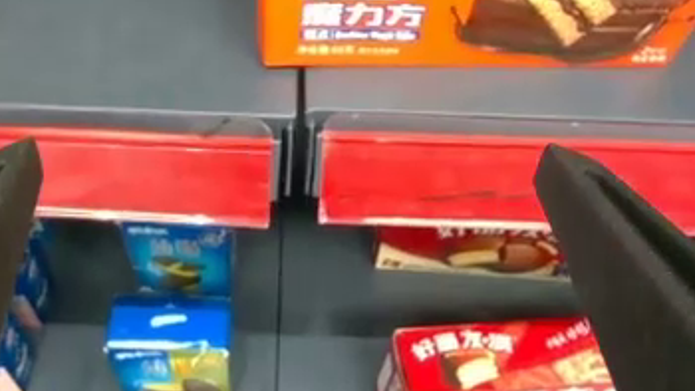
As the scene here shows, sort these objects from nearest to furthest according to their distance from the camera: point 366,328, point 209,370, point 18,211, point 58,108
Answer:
point 18,211 → point 58,108 → point 209,370 → point 366,328

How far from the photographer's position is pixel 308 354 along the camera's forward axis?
609mm

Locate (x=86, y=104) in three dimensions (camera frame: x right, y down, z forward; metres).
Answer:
(-0.105, -0.037, 0.248)

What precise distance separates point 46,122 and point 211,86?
0.069 meters

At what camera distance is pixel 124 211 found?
265 millimetres

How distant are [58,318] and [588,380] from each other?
449mm

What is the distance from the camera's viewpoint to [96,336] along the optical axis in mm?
572

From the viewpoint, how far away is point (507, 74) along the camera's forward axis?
10.90 inches

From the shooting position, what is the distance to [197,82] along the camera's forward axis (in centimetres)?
26.2

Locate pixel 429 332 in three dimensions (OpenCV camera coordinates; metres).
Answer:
(0.062, 0.106, 0.523)

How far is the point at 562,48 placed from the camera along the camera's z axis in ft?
0.901

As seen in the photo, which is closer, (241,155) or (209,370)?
(241,155)

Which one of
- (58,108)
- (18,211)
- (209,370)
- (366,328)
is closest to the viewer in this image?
(18,211)

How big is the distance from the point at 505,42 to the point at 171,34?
5.52 inches

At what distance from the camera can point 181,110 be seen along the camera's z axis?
0.825 ft

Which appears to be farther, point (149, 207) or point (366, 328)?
point (366, 328)

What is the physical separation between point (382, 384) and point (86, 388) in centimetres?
25.7

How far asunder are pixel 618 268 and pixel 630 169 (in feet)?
0.603

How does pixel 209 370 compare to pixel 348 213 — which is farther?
pixel 209 370

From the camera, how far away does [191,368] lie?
0.500 m

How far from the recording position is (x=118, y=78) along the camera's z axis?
260mm

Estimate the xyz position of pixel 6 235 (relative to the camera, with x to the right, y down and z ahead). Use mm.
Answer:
(-54, 6, 96)

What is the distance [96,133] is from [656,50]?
227 mm
